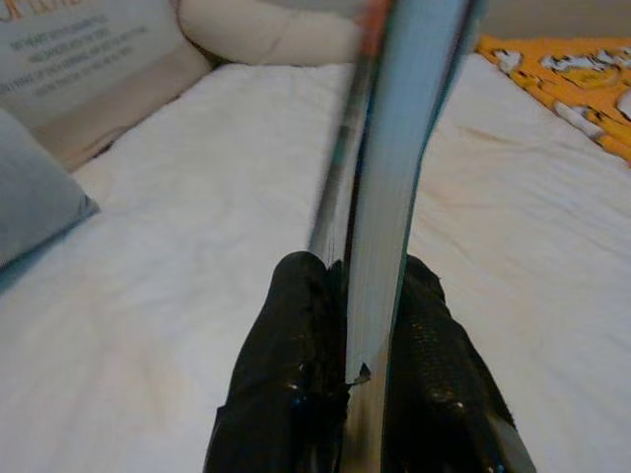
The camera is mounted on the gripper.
> Less than 600 millimeters from the camera: is that where point column 177, row 387 is? Yes or no?
yes
> what is the distance from camera to point column 226, row 200 minus the distance to point column 147, row 424
Use millimeters. Roughly is fine. Leave out the unit.
231
> Point column 193, row 172 — depth (millimeters)? Roughly is fine. Leave out the unit.
570
> If I'm looking through this camera, how far away is point column 594, row 215 (millimeters)? Roughly is fine. Leave out the unit.
441
> Let me know whether point column 501, row 120 is farther from the camera than 1000 millimeters. Yes or no?
no
> Give the depth of point column 597, row 190 relative to the camera. Use millimeters. Roughly is fine. Leave out the unit.
481
